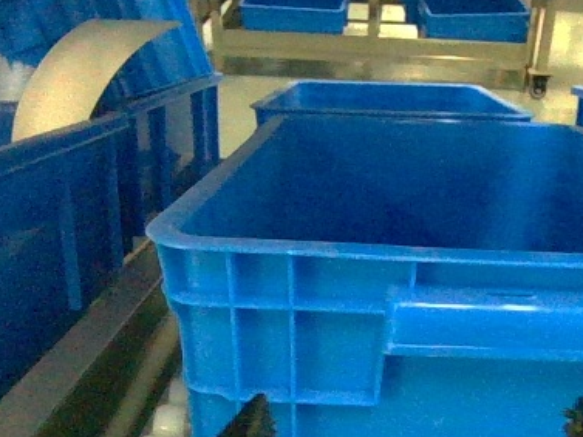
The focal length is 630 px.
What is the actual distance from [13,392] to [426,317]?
30.0cm

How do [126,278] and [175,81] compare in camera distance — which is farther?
[175,81]

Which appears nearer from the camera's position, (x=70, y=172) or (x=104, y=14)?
(x=70, y=172)

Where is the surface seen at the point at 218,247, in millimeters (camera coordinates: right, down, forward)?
(-29, 13, 263)

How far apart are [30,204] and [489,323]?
36.6cm

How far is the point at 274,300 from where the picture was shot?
10.70 inches

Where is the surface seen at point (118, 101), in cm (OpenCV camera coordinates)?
(-17.9, -12.2, 70.1)

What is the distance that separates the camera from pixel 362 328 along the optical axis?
271 mm

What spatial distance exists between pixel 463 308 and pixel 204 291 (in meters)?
0.111

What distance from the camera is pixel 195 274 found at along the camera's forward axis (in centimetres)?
27.7

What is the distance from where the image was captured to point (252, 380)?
0.289 metres

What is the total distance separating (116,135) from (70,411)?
12.34 inches

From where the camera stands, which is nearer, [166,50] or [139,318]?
[139,318]

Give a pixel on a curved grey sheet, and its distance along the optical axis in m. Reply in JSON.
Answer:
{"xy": [95, 65], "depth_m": 0.626}

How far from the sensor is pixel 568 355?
24.7cm

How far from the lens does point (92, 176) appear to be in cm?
59.7

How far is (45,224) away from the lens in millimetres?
516

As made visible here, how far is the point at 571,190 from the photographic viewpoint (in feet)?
1.953
